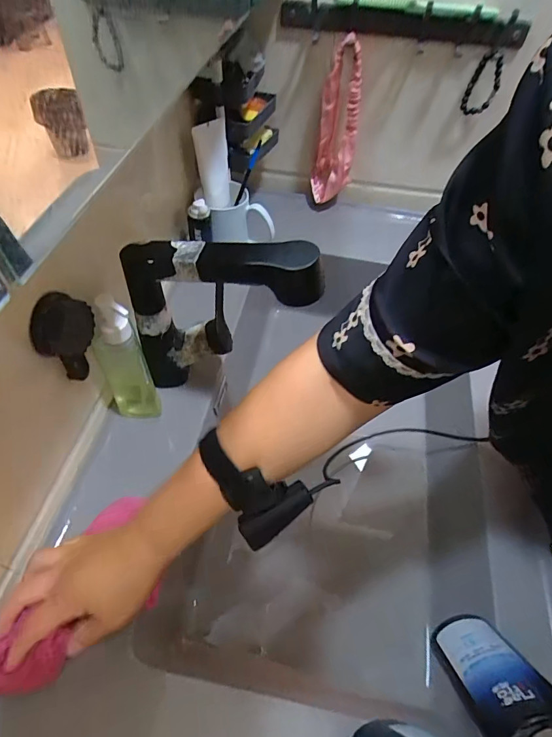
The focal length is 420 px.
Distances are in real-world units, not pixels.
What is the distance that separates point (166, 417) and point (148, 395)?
5.3 cm

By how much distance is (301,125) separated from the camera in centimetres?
68.7

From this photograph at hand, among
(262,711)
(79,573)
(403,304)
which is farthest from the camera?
(262,711)

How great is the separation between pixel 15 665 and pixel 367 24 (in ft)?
2.555

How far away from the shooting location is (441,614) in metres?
0.480

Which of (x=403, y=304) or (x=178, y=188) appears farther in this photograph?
(x=178, y=188)

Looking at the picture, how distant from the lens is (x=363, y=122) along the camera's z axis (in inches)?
25.72

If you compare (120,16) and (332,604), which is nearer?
(332,604)

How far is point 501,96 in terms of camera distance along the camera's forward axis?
23.66 inches

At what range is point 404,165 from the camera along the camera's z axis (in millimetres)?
711

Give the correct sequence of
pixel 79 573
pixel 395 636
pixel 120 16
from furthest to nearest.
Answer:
pixel 120 16
pixel 395 636
pixel 79 573

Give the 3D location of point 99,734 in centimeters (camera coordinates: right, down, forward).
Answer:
(-14.5, 29.9, 34.6)

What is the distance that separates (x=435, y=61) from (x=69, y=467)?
69.5cm

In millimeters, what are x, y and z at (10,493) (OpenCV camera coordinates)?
(-244, 115, 388)

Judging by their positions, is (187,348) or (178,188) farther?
(178,188)

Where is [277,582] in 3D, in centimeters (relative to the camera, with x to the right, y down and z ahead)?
(0.2, 27.6, 54.7)

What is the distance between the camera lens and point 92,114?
0.838 meters

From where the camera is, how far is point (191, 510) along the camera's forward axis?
33.7 centimetres

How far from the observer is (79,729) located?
0.346 m

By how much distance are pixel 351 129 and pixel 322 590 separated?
67.1 cm

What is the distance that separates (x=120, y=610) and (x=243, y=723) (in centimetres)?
15.1

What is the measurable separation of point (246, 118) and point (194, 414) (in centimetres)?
42.6

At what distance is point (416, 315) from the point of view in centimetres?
26.7
